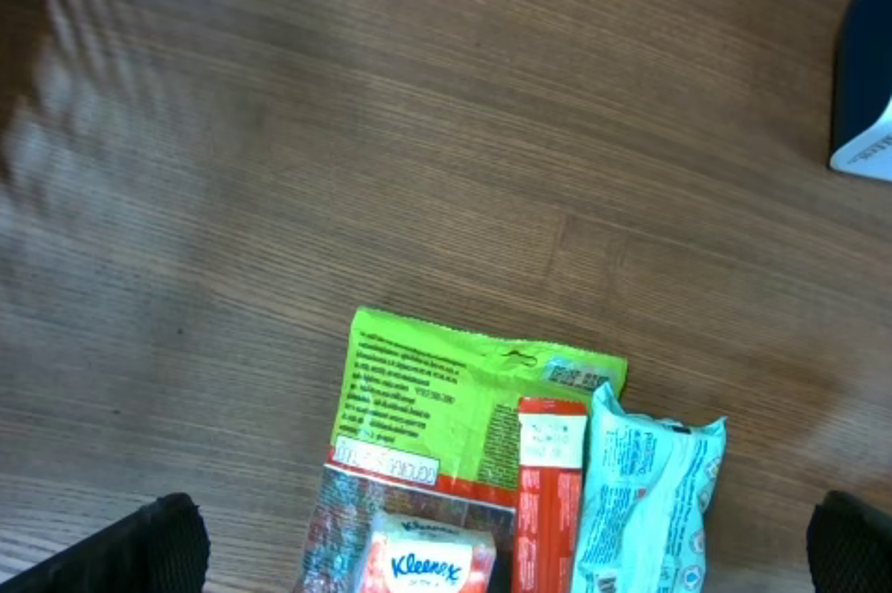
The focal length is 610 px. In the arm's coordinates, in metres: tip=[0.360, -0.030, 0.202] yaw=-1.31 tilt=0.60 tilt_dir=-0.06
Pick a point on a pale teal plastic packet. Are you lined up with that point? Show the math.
Pale teal plastic packet: pixel (652, 457)
Going straight down, the gripper lands at: (419, 429)
Gap right in the picture ≈ 0.109 m
Gap up in the picture ≈ -0.014 m
Picture right, in the arm's axes = (cos(yaw), sin(yaw)) = (cos(-1.31), sin(-1.31)) = (0.258, -0.966)
Picture up, in the arm's axes = (-sin(yaw), cos(yaw)) = (0.966, 0.258)
Move = gap right · picture right + gap up · picture up = 0.109 · (0.258, -0.966) + (-0.014) · (0.966, 0.258) = (0.015, -0.109) m
Goal = tip + move = (0.360, -0.030) + (0.015, -0.109) = (0.375, -0.139) m
Distance to move = √(0.015² + (-0.109)²) = 0.110 m
Lined up (within 0.02 m)? 0.110 ≥ 0.02, so no
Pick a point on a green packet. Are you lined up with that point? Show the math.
Green packet: pixel (437, 379)
Going straight down, the gripper lands at: (419, 429)
Gap right in the picture ≈ 0.008 m
Gap up in the picture ≈ 0.023 m
Picture right, in the arm's axes = (cos(yaw), sin(yaw)) = (cos(-1.31), sin(-1.31)) = (0.258, -0.966)
Picture up, in the arm's axes = (-sin(yaw), cos(yaw)) = (0.966, 0.258)
Move = gap right · picture right + gap up · picture up = 0.008 · (0.258, -0.966) + 0.023 · (0.966, 0.258) = (0.024, -0.002) m
Goal = tip + move = (0.360, -0.030) + (0.024, -0.002) = (0.384, -0.032) m
Distance to move = √(0.024² + (-0.002)²) = 0.024 m
Lined up (within 0.02 m)? 0.024 ≥ 0.02, so no
